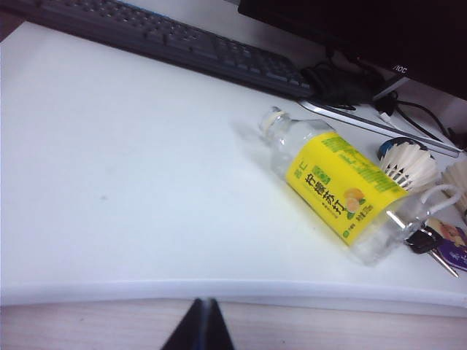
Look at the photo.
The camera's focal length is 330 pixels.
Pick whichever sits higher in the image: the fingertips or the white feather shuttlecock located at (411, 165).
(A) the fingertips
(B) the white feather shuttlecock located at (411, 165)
(B) the white feather shuttlecock located at (411, 165)
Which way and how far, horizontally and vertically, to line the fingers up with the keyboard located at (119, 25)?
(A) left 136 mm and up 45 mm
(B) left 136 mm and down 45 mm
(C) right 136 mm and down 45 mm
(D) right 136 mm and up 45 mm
(A) left 136 mm and up 45 mm
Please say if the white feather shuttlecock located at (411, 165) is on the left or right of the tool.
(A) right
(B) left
(A) right
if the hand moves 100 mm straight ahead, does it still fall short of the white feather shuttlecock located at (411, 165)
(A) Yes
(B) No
(A) Yes
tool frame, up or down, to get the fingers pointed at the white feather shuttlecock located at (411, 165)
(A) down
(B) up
(A) down
